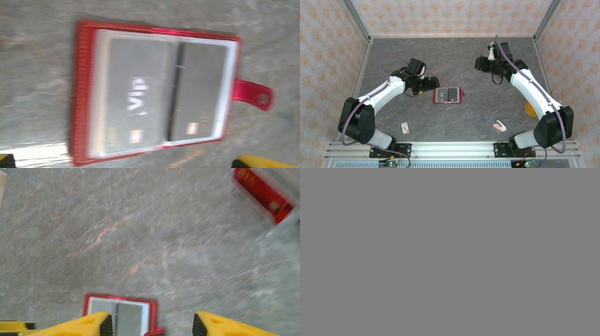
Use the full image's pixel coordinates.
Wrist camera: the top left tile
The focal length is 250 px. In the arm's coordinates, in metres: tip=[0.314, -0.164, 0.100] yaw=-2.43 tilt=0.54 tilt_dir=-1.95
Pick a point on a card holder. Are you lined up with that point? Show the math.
Card holder: at (84, 93)
Where the gripper would land: (63, 100)
Error right in the image ≈ 0.013 m
Error up in the image ≈ 0.006 m
Image right, in the arm's axes = (cos(yaw), sin(yaw)) = (cos(-2.43), sin(-2.43)) = (-0.757, -0.653)
Image up, in the arm's axes = (-sin(yaw), cos(yaw)) = (0.653, -0.757)
Move = error right × image right + error up × image up = 0.013 × (-0.757, -0.653) + 0.006 × (0.653, -0.757) = (-0.006, -0.013) m
Goal = tip + move = (0.314, -0.164) + (-0.006, -0.013) = (0.308, -0.177) m
Distance to move = √((-0.006)² + (-0.013)²) = 0.014 m
Lined up (within 0.02 m)? 0.014 < 0.02, so yes
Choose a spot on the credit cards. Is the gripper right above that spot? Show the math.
Credit cards: at (135, 96)
Where the gripper would land: (63, 100)
Error right in the image ≈ 0.053 m
Error up in the image ≈ -0.002 m
Image right, in the arm's axes = (cos(yaw), sin(yaw)) = (cos(-2.43), sin(-2.43)) = (-0.757, -0.653)
Image up, in the arm's axes = (-sin(yaw), cos(yaw)) = (0.653, -0.757)
Move = error right × image right + error up × image up = 0.053 × (-0.757, -0.653) + (-0.002) × (0.653, -0.757) = (-0.041, -0.033) m
Goal = tip + move = (0.314, -0.164) + (-0.041, -0.033) = (0.273, -0.197) m
Distance to move = √((-0.041)² + (-0.033)²) = 0.053 m
Lined up (within 0.02 m)? 0.053 ≥ 0.02, so no
